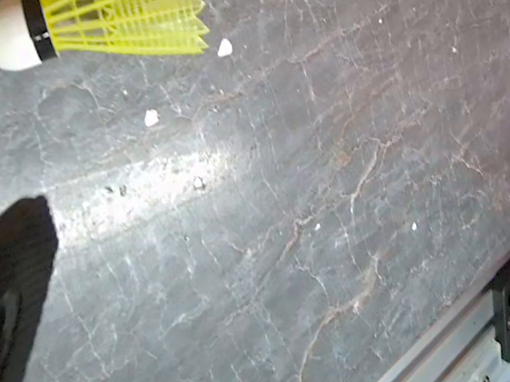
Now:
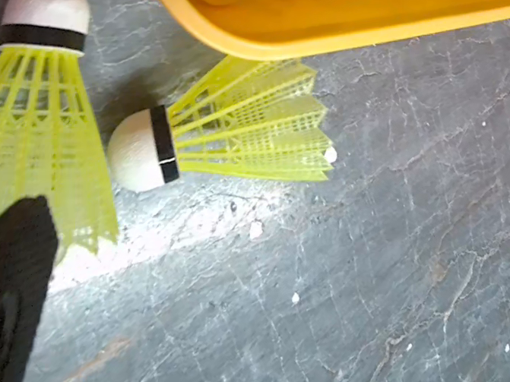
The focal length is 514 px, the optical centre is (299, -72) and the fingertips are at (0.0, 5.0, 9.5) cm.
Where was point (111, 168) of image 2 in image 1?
out of view
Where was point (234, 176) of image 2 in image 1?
[114, 53]
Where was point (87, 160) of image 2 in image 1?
out of view
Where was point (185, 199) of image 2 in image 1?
[72, 87]
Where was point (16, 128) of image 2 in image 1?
out of view
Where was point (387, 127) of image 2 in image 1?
[283, 22]
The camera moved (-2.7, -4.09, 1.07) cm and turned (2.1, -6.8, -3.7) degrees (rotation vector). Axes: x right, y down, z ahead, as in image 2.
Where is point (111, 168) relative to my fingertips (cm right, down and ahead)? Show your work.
Same point in image 1: out of view, so can't triangulate
Estimated depth ≈ 18.8 cm
Right of the camera ≈ -6.9 cm
Down from the camera ≈ 8.2 cm
Offset = (right, down, depth) - fingertips = (-6.9, 8.2, 18.8) - (0.0, 5.0, 9.5) = (-6.9, 3.2, 9.3) cm
Between the fingers? no
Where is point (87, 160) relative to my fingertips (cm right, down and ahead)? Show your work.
Same point in image 1: out of view, so can't triangulate
Estimated depth ≈ 16.0 cm
Right of the camera ≈ -6.6 cm
Down from the camera ≈ 6.8 cm
Offset = (right, down, depth) - fingertips = (-6.6, 6.8, 16.0) - (0.0, 5.0, 9.5) = (-6.6, 1.8, 6.5) cm
Between the fingers? no
